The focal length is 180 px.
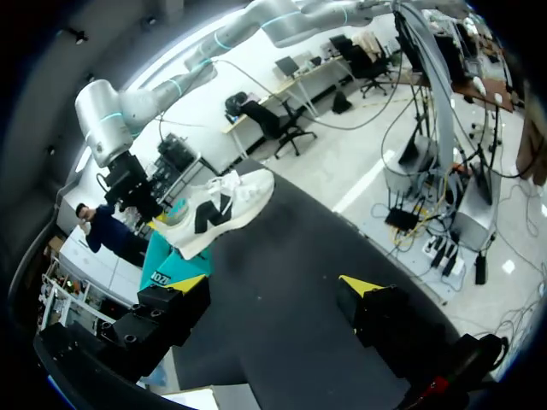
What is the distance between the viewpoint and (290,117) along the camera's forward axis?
6.929 ft

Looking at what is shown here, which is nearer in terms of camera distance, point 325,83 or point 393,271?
point 393,271

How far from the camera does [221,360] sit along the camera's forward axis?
1.057 ft

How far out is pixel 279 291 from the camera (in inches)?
15.03

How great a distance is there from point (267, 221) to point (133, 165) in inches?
16.17

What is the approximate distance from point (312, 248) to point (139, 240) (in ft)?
7.694

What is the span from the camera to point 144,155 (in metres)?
2.530

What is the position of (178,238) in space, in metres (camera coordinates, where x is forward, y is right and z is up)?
(0.344, -0.204, -0.062)

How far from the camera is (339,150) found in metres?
1.868

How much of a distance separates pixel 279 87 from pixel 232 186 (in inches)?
124.92

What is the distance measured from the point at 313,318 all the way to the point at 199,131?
326.0cm

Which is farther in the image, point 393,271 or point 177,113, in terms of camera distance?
point 177,113

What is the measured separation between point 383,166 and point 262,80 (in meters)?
2.716

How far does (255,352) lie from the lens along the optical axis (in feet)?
0.994

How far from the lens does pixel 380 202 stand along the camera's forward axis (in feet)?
3.584

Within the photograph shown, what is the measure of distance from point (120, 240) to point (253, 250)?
2096 millimetres

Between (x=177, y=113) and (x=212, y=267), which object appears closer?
(x=212, y=267)

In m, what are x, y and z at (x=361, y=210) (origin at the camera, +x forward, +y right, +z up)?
(1.249, 0.661, -0.008)

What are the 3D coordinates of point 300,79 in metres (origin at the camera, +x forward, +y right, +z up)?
(2.471, 0.449, 2.227)

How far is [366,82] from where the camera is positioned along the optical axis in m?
2.572

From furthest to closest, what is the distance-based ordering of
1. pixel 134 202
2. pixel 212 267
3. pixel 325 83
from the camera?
pixel 325 83 > pixel 212 267 > pixel 134 202

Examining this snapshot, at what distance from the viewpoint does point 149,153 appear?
8.391 ft

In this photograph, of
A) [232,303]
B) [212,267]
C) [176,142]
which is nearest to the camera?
[232,303]
